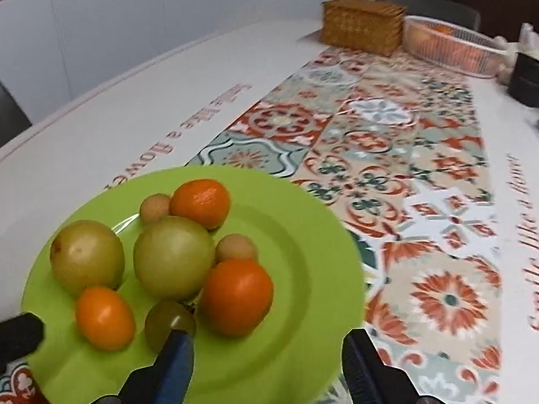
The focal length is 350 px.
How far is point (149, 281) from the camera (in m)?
0.19
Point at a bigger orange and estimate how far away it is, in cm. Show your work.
Position in the image: (235, 302)
Endpoints: (224, 335), (249, 259)
Span in pixels = √((249 - 224)² + (335 - 259)²) = 80 px
Real span ≈ 4.2 cm
Depth = focal length · real span / span in pixels = 350 · 4.2 / 80 = 18.4 cm
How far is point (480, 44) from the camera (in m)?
0.65
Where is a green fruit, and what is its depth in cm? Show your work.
Position in the image: (175, 252)
Endpoints: (152, 296), (189, 220)
Span in pixels = √((189 - 152)² + (296 - 220)²) = 85 px
Real span ≈ 4.8 cm
Depth = focal length · real span / span in pixels = 350 · 4.8 / 85 = 19.8 cm
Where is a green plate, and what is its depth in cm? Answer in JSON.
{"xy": [254, 384], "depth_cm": 16.7}
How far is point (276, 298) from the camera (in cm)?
21.4
